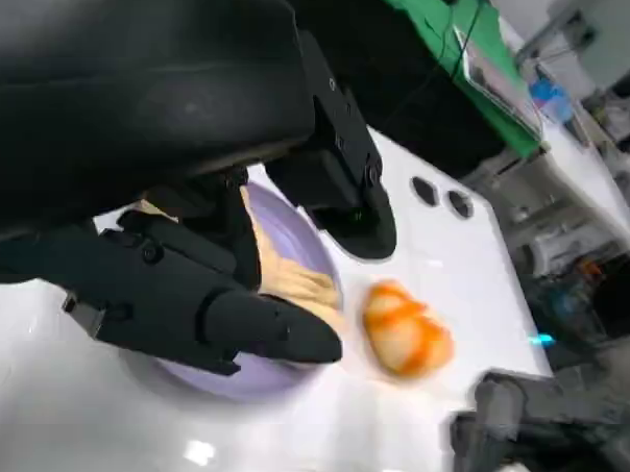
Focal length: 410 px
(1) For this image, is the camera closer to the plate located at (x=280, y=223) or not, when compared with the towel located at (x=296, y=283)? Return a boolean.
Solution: False
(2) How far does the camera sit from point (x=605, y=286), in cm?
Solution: 226.3 cm.
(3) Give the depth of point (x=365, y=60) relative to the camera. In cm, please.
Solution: 84.2 cm.
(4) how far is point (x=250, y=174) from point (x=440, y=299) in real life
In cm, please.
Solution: 28.3 cm.
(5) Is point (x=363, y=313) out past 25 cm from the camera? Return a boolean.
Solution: True
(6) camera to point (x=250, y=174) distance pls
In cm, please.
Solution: 43.4 cm.
